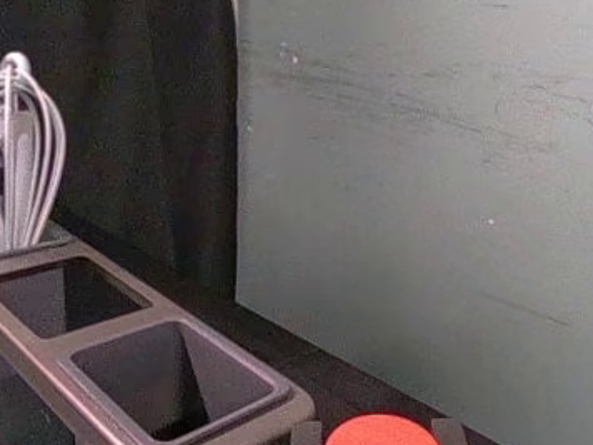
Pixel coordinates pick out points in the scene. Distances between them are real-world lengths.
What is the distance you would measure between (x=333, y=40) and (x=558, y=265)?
39.5 cm

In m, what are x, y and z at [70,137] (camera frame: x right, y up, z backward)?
(-0.316, 0.120, -0.933)

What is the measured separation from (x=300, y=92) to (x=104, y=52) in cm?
27.6

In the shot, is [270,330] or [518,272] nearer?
[270,330]

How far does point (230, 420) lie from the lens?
0.192 meters

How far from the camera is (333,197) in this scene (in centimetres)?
90.7

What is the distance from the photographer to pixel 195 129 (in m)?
0.976

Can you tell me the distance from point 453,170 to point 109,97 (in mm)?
495

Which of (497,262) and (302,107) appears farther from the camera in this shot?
(302,107)

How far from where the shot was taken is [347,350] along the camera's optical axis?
96.3 cm

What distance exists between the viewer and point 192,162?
995 mm

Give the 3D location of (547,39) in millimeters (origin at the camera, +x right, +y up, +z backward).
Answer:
(257, 188, -654)

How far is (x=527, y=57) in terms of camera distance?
2.205 feet

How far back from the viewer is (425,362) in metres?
0.864

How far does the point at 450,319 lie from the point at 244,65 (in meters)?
0.472

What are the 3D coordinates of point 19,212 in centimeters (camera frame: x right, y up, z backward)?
(-12.9, 0.5, -31.2)

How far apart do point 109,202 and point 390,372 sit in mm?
484

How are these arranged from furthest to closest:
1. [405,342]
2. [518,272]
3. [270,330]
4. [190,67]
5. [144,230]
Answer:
[144,230], [190,67], [405,342], [518,272], [270,330]

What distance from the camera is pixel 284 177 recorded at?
3.171ft

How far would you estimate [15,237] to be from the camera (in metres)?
0.309

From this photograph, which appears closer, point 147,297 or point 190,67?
point 147,297

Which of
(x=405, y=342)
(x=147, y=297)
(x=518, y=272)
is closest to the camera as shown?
(x=147, y=297)

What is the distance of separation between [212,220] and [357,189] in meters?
0.261
